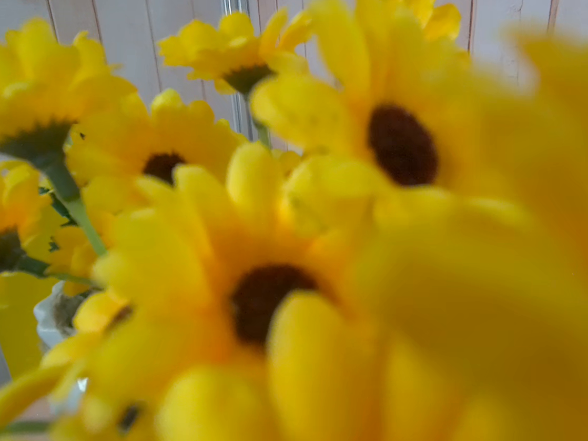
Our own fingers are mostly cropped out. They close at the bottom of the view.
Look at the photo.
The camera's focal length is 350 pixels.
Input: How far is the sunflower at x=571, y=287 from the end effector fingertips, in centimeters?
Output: 7.4 centimeters
